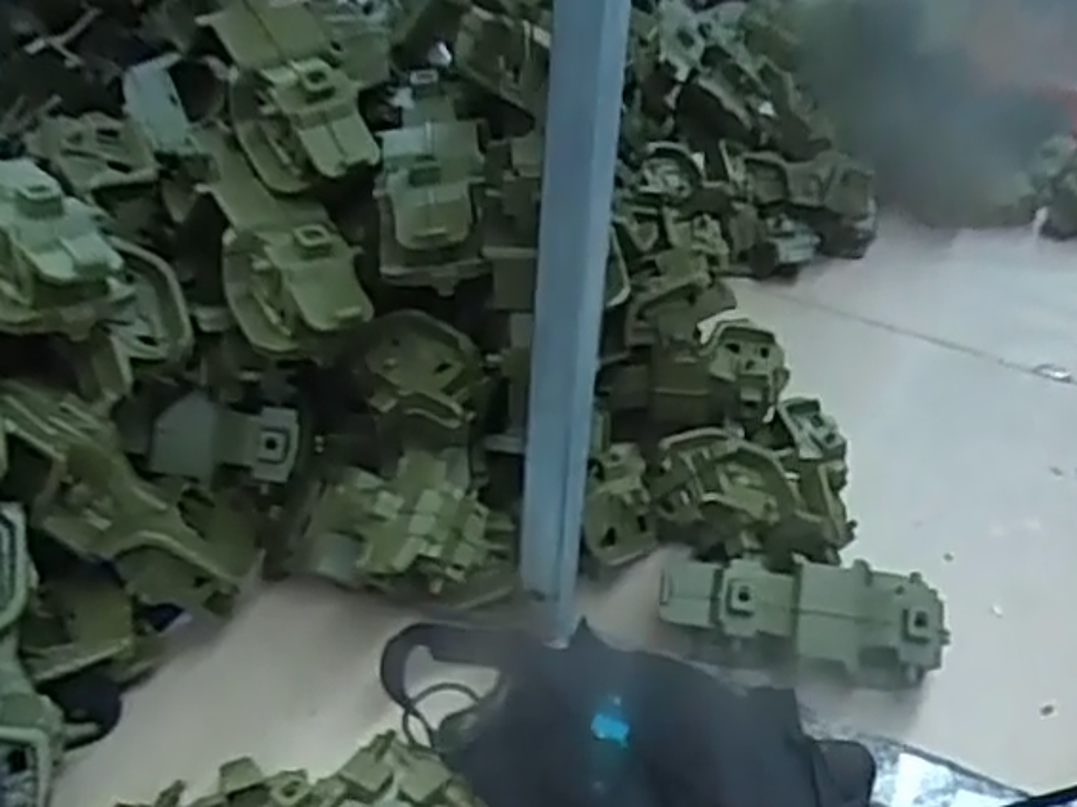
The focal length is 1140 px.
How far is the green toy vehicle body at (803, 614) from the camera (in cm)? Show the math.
Endpoints: (662, 571), (947, 639)
Real size ≈ 19.6 cm
Size in pixels = √((947 - 662)² + (639 - 571)²) = 293 px
Depth = focal length × real size / size in pixels = 1140 × 19.6 / 293 = 76.3 cm
